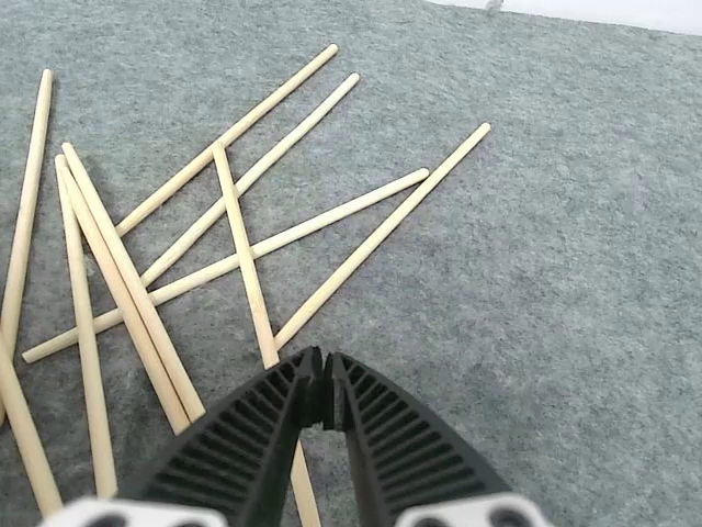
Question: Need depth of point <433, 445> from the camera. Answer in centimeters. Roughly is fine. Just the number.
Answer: 9

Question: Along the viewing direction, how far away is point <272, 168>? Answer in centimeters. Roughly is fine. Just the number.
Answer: 24

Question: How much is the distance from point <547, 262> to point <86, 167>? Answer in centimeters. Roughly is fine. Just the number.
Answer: 22

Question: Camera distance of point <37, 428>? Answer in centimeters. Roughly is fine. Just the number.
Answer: 17

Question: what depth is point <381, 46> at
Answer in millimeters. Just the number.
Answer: 306

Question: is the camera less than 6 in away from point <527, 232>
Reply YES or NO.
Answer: NO.

